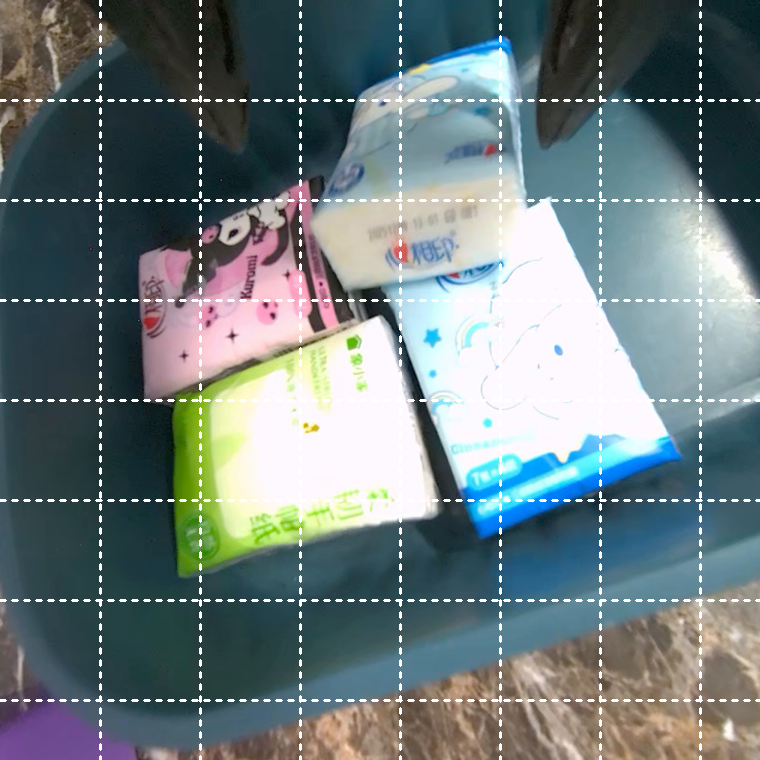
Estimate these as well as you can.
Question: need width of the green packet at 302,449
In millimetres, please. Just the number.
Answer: 49

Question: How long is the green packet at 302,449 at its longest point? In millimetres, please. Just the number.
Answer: 73

